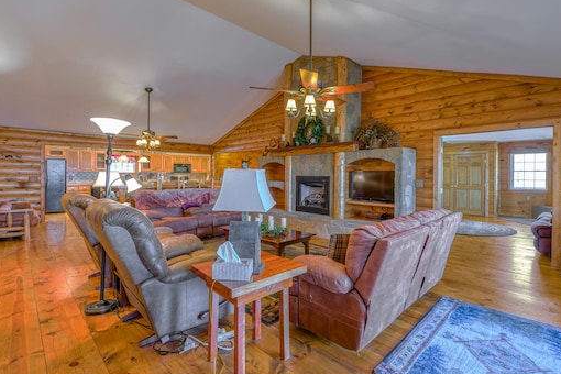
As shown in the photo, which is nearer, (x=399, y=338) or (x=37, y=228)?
(x=399, y=338)

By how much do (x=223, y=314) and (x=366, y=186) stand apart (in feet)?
12.8

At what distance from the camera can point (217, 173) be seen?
10623 mm

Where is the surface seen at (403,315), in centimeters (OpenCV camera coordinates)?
(110, 114, 262)

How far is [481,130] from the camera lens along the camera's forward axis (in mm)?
4414

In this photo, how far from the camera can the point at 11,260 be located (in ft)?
14.1

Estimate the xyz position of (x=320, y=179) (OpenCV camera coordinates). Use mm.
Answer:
(827, -154, 5952)

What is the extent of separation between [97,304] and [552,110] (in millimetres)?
5784

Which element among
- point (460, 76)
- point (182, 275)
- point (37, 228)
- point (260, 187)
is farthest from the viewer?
point (37, 228)

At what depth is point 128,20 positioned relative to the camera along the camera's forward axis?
458 cm

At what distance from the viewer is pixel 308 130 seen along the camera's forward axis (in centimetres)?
614

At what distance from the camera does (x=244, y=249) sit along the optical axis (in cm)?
189

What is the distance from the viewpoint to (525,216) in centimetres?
806

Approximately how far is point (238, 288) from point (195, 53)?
5.24m

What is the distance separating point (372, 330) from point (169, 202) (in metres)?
4.95

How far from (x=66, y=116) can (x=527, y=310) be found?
9263 mm

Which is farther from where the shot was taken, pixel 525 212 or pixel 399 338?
pixel 525 212

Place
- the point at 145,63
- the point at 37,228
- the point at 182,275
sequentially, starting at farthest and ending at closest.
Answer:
the point at 37,228, the point at 145,63, the point at 182,275

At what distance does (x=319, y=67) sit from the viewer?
5801mm

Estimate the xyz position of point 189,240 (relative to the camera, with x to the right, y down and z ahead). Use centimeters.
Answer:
(-84, 50, 284)

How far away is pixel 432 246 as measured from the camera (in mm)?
2486

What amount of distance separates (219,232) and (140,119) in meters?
4.29

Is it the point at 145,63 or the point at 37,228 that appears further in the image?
the point at 37,228
